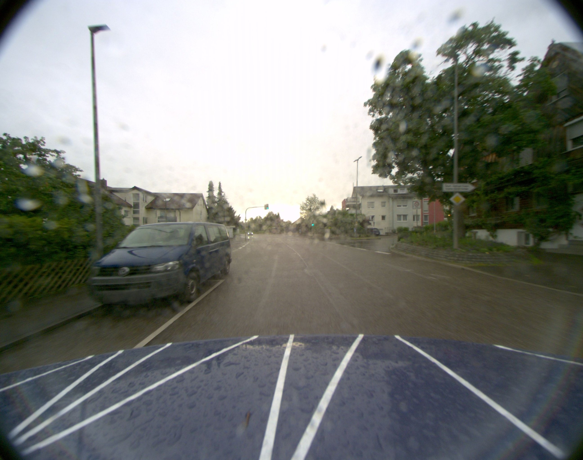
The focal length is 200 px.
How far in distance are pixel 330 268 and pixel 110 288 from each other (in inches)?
271

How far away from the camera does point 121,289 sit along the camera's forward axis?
375 cm

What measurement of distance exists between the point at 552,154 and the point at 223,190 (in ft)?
174

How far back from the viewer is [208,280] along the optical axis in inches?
226

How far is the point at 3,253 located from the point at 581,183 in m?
18.8

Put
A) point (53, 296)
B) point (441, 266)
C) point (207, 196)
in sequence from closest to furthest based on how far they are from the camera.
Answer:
point (53, 296) < point (441, 266) < point (207, 196)

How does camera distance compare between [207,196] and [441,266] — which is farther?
[207,196]

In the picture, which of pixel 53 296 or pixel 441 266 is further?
pixel 441 266

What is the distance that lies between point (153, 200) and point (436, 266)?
145ft

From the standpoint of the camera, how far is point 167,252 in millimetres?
4587

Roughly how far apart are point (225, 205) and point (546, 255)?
4662 centimetres

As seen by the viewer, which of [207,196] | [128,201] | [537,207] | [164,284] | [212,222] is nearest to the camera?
[164,284]

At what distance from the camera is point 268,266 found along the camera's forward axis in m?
9.73

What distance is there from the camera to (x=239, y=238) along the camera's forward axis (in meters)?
43.9

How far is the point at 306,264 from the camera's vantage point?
1012cm

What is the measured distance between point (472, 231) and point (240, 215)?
43126 mm

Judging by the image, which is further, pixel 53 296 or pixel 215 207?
pixel 215 207

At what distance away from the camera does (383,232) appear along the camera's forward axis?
137ft

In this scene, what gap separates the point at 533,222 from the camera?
1049 centimetres

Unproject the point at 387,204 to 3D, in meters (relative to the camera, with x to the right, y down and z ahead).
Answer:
(19.24, -5.63, 41.62)

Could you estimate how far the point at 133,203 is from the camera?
34.8 m

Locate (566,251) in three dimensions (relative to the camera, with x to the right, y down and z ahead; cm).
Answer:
(1248, 85, 934)

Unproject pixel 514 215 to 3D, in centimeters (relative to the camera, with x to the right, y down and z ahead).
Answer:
(1248, -95, 1154)
